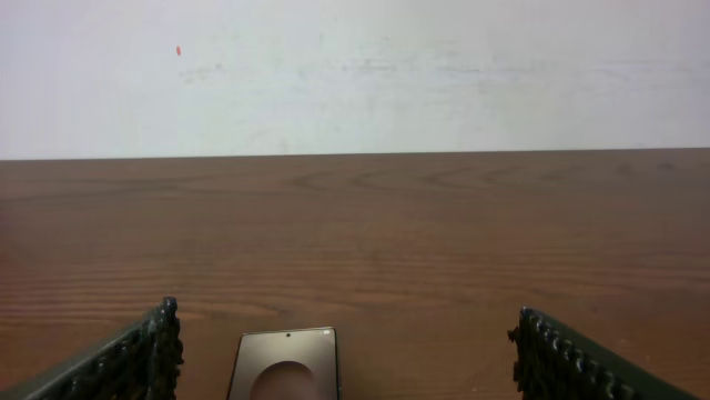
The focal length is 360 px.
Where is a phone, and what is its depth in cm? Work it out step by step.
Location: (286, 359)
Opposite edges: (235, 363), (337, 363)
Size in pixels = 337 − 235 = 102 px
Actual size ≈ 7.7 cm
Distance = focal length × actual size ÷ size in pixels = 360 × 7.7 ÷ 102 = 27.2 cm
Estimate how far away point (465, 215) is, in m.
0.466
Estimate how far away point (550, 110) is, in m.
0.636
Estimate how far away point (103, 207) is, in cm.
45.5
